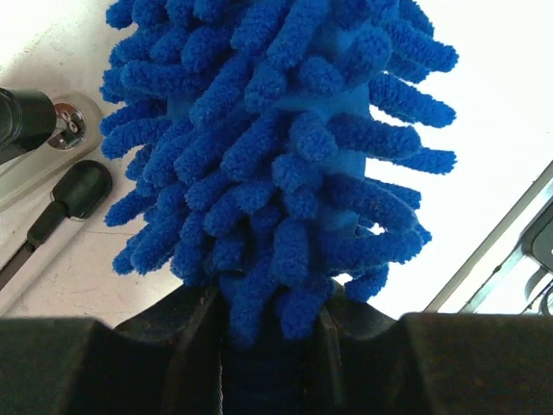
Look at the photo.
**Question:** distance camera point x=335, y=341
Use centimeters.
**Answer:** 7 cm.

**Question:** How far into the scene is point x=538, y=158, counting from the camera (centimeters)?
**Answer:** 22 cm.

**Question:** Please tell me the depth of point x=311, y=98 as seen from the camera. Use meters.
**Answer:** 0.09 m.

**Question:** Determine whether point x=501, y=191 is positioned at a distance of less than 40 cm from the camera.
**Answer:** Yes.

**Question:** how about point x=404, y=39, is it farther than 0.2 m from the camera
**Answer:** No.

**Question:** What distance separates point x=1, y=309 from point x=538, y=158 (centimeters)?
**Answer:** 34 cm.

